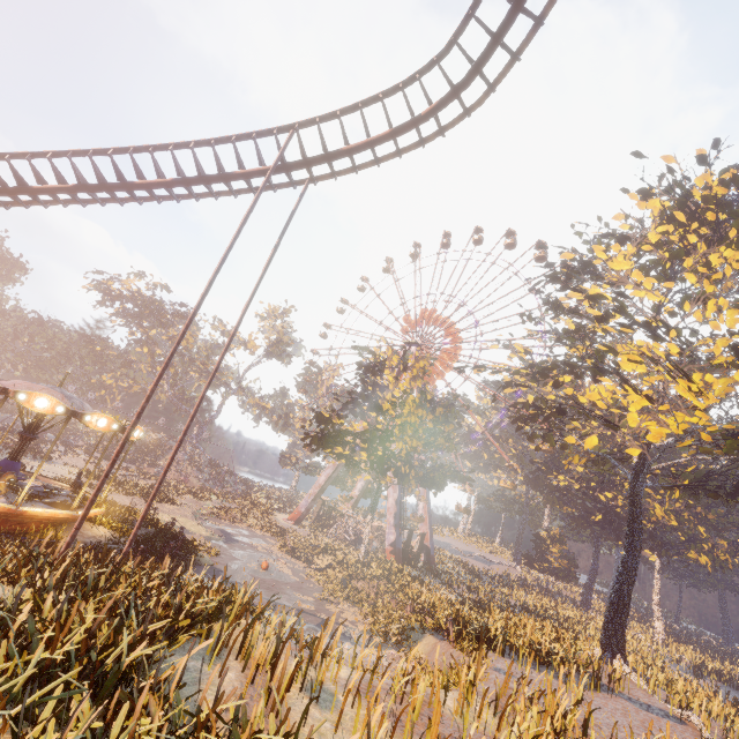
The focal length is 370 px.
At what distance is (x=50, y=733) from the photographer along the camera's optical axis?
13.6 ft

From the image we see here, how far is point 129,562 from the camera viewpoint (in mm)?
10688

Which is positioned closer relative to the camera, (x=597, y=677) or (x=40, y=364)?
(x=597, y=677)

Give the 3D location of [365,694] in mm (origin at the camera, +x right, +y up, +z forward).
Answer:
(-93, -7498, 8523)

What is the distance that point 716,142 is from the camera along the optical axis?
2367 cm

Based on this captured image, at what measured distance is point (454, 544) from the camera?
70.6 m

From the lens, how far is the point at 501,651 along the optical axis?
54.1 ft

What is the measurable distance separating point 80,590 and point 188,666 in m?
2.95

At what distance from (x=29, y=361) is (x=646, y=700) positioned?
104196mm

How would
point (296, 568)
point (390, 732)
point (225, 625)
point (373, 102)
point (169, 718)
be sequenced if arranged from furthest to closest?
point (296, 568), point (373, 102), point (225, 625), point (390, 732), point (169, 718)

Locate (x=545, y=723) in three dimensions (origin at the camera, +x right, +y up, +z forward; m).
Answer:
(3.95, -7.95, 8.30)

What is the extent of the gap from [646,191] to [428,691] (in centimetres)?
2940

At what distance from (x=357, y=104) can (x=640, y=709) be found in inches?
1028

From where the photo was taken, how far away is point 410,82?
44.2ft

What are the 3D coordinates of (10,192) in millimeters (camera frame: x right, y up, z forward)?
(-15411, 7619, 15883)

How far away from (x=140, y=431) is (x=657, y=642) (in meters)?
57.0

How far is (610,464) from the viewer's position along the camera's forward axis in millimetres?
31234

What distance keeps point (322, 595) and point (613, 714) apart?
13708 mm

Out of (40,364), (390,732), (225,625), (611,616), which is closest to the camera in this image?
(390,732)

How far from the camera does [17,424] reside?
161ft

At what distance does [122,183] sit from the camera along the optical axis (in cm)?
1555

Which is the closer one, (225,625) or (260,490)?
(225,625)

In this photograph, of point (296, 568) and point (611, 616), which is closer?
point (611, 616)
